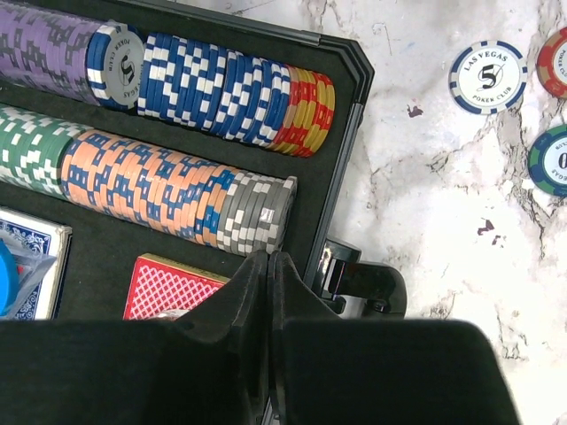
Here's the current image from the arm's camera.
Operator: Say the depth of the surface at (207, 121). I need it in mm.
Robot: approx. 159 mm
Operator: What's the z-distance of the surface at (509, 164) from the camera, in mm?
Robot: approx. 197 mm
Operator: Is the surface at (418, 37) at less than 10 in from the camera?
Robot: yes
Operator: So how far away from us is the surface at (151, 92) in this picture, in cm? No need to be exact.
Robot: approx. 16 cm
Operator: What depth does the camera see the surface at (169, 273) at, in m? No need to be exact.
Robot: approx. 0.16 m
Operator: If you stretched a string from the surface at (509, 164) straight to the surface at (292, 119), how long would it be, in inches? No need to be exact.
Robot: approx. 5 in
